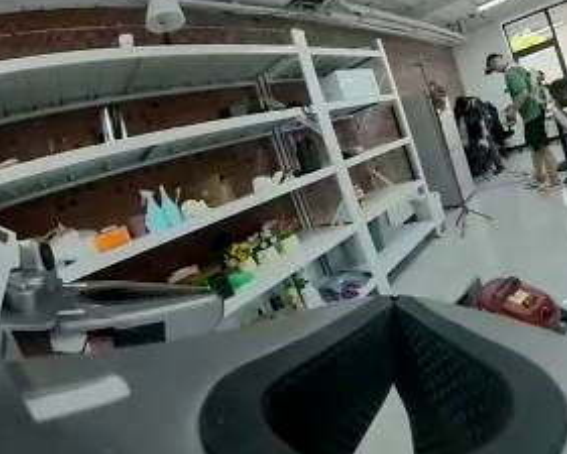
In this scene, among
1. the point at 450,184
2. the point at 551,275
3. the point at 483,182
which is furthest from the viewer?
the point at 483,182

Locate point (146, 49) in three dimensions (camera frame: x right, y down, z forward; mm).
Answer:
(-684, -765, 1313)

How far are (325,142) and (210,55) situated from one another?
83.4 centimetres

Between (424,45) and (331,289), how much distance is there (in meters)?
4.346

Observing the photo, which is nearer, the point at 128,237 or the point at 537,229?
the point at 128,237

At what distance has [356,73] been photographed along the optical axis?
6.882 feet

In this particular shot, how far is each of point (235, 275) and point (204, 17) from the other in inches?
74.52

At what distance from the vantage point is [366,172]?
2913 millimetres

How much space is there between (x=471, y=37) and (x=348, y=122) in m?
3.787

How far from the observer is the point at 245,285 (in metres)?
1.614

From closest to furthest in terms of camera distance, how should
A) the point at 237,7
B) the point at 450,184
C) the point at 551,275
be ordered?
1. the point at 551,275
2. the point at 237,7
3. the point at 450,184

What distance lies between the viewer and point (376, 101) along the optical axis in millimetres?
2157

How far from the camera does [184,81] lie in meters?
1.878

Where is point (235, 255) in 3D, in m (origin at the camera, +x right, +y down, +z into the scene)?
(-0.265, 0.155, 1.782)

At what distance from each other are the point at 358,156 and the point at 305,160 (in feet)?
1.329

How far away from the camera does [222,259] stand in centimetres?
184.9

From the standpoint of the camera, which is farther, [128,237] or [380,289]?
[380,289]

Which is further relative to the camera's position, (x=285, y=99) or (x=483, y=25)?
(x=483, y=25)

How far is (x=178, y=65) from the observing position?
5.146 ft

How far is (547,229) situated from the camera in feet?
5.413

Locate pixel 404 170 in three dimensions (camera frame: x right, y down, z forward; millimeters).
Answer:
(1376, -637, 3312)

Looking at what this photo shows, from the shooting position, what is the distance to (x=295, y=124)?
2.396 meters

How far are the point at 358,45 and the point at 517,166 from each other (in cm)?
285.6
